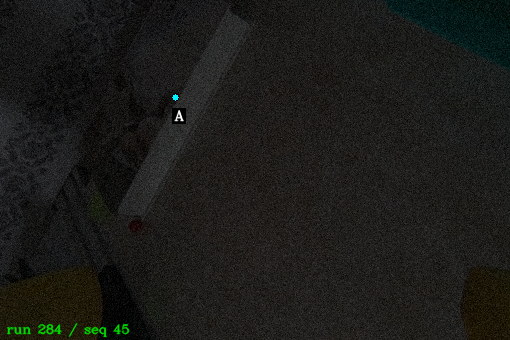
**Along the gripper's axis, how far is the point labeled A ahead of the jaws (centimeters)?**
The axial distance from the jaws to the point labeled A is 37.9 centimeters.

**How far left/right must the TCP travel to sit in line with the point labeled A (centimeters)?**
The lateral shift required before the jaws line up with the point labeled A is 11.4 centimeters left.

